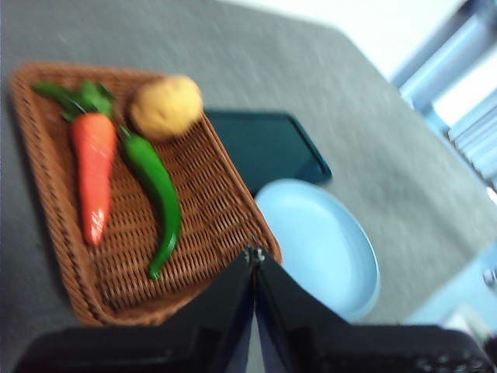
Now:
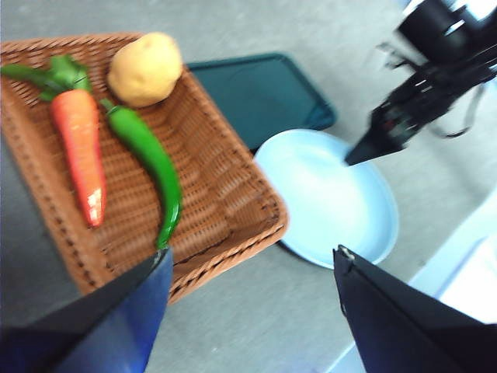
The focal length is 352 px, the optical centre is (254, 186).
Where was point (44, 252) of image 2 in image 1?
[37, 262]
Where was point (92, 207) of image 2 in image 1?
[93, 226]
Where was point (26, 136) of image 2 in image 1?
[44, 147]
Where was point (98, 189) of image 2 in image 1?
[102, 209]
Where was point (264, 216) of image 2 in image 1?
hidden
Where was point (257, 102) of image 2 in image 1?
[260, 153]
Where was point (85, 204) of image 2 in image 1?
[87, 221]
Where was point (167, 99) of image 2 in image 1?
[182, 136]
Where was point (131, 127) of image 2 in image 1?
[144, 155]
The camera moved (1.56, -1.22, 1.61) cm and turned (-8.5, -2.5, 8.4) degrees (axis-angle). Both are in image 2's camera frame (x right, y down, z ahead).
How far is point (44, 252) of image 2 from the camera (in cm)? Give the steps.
In image 1: (37, 262)
Lens distortion: small
Corrected for the turn = (37, 262) rotated by (8.5, 2.5, -8.4) degrees = (72, 236)
Shift in x = 72 - 44 = 28 px
Pixels from centre = 72 - 254 = -182 px
Depth = (focal length · move right - pixels from centre · move ahead) / shift = (352 · 1.56 - (-182) · 1.61) / 28 = (549.12 - (-293.02)) / 28 = 842.14 / 28 = 30.1 cm
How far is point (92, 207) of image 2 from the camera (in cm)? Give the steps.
In image 1: (93, 226)
Lens distortion: small
Corrected for the turn = (93, 226) rotated by (8.5, 2.5, -8.4) degrees = (116, 195)
Shift in x = 116 - 92 = 24 px
Pixels from centre = 116 - 254 = -138 px
Depth = (focal length · move right - pixels from centre · move ahead) / shift = (352 · 1.56 - (-138) · 1.61) / 24 = (549.12 - (-222.18)) / 24 = 771.3 / 24 = 32.1 cm
